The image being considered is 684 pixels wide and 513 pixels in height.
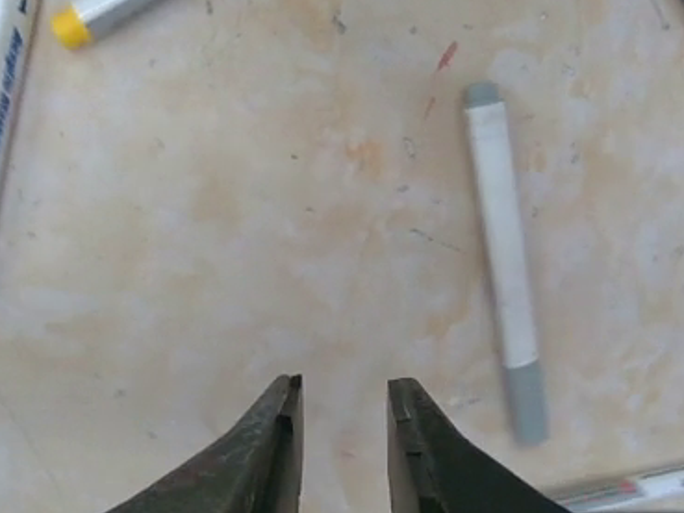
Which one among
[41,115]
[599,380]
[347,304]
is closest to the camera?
[41,115]

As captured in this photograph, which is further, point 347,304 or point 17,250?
point 347,304

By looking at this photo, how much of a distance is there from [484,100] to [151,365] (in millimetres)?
134

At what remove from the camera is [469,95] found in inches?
9.14

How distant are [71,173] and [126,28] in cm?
4.4

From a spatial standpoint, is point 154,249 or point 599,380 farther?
point 599,380

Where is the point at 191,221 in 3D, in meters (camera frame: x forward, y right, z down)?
(0.220, -0.045, -0.010)

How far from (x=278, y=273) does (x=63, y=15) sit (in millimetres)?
93

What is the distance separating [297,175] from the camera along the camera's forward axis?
0.737ft

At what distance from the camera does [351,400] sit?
0.24 metres

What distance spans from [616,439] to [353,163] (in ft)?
0.47

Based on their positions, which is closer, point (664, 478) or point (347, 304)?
point (347, 304)

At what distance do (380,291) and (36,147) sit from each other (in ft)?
0.36

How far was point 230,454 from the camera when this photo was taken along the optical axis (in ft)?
0.34

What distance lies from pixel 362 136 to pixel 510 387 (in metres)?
0.10

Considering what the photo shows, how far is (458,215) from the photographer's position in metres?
0.24

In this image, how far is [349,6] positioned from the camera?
22.0 cm

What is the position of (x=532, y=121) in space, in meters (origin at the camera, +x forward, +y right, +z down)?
(0.238, 0.062, -0.044)

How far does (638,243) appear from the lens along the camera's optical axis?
0.25 meters

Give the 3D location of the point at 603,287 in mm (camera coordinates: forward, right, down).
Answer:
(253, 92, 11)

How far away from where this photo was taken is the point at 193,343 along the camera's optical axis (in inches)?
8.90

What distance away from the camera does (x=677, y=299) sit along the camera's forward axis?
261mm

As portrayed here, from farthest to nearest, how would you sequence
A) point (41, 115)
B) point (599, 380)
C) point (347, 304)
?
point (599, 380) > point (347, 304) > point (41, 115)
